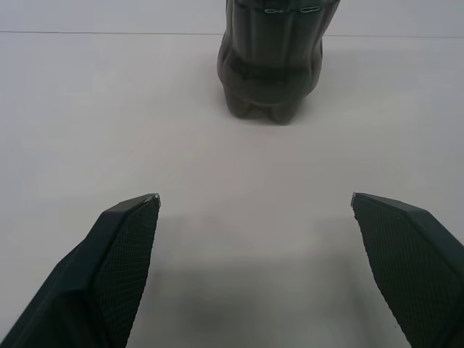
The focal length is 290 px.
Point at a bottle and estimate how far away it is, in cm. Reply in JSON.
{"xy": [270, 59], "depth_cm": 12.0}
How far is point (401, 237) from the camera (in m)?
0.07
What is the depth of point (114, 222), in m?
0.07
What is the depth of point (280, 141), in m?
0.16
